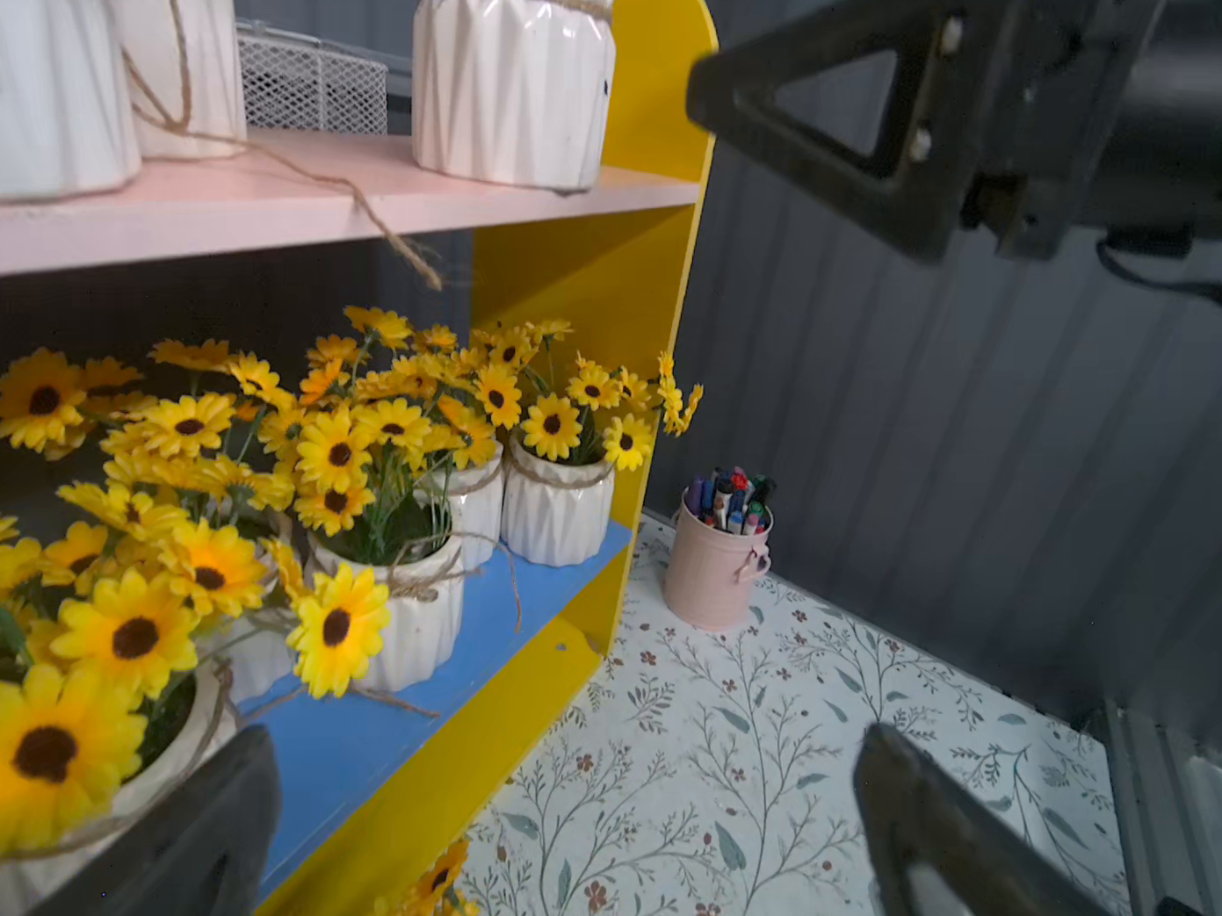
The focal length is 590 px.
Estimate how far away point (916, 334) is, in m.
0.62
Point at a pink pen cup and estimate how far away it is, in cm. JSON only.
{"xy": [719, 563], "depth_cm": 59.1}
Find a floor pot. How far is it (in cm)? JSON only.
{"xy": [514, 58], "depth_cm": 23.4}
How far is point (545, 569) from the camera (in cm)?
45.2
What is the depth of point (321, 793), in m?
0.29
